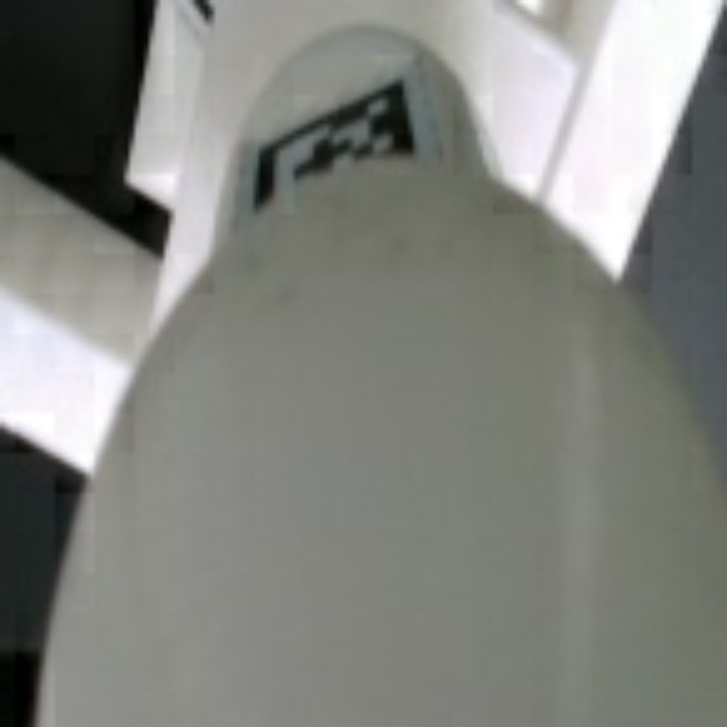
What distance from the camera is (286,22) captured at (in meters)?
0.127

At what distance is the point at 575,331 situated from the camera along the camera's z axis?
62 mm

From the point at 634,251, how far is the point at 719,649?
0.155 m

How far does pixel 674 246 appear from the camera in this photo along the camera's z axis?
0.683 ft

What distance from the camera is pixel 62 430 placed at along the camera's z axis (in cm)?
18.7

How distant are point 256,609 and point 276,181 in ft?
0.150

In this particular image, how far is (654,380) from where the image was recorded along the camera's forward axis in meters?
0.065

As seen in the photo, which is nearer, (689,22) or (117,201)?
(689,22)

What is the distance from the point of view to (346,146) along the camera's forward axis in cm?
9.7

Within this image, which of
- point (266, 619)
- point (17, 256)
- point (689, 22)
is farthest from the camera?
point (17, 256)

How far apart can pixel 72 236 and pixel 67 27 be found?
29mm

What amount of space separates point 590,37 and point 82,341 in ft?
0.391

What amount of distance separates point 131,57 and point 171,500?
0.142 meters

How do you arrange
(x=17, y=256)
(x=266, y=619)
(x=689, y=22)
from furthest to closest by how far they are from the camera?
(x=17, y=256), (x=689, y=22), (x=266, y=619)

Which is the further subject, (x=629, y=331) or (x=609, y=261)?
(x=609, y=261)

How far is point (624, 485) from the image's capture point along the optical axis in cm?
6.1

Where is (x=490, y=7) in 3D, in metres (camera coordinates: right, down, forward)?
(0.021, -0.033, 0.128)

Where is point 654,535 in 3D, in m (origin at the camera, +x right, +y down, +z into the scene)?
(0.023, 0.007, 0.061)

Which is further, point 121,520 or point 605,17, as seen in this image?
point 605,17

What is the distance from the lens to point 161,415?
0.064m

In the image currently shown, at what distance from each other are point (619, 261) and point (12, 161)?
0.488ft

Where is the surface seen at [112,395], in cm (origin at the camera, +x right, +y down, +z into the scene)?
(-5.8, 0.4, 18.5)

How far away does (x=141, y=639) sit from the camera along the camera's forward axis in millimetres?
65
